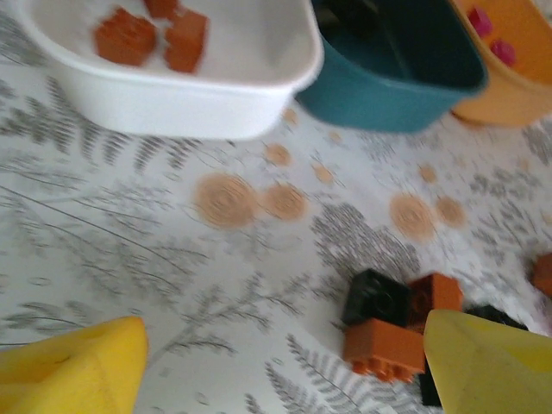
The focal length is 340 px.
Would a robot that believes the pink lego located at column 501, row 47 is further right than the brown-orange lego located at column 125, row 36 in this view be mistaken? no
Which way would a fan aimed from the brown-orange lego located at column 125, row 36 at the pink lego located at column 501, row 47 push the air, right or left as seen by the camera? right
